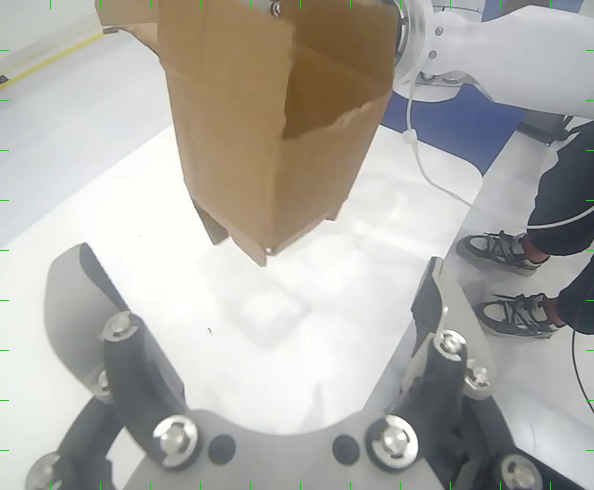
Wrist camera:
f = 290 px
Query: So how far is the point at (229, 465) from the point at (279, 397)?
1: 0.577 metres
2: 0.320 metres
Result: 2
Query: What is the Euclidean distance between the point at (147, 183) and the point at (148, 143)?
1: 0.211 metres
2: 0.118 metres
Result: 2
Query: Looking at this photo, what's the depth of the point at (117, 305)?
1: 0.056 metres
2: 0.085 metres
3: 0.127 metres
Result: 2
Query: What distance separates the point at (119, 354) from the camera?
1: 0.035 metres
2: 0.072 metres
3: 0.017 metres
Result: 2
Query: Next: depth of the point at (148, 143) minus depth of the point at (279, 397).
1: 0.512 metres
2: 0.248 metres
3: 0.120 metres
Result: 2
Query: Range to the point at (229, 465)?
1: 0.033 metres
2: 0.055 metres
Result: 2
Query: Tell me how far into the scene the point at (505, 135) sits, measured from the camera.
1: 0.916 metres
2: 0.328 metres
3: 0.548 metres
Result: 3
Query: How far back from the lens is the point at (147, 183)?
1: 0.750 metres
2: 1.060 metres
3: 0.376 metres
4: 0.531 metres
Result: 4
